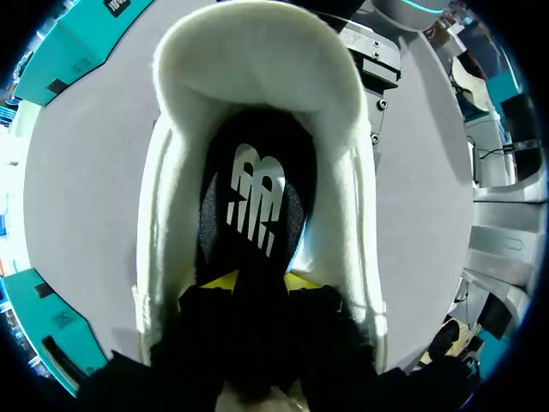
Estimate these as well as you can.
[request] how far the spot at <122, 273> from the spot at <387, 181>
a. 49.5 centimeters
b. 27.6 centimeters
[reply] b
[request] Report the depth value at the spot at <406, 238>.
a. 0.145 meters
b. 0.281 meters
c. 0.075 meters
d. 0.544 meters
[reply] a
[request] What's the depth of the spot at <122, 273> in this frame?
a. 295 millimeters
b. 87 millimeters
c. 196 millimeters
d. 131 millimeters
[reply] d
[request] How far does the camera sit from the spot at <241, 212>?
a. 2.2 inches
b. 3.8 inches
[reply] b
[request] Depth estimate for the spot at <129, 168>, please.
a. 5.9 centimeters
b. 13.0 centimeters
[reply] b
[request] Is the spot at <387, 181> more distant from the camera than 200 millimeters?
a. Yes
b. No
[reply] b
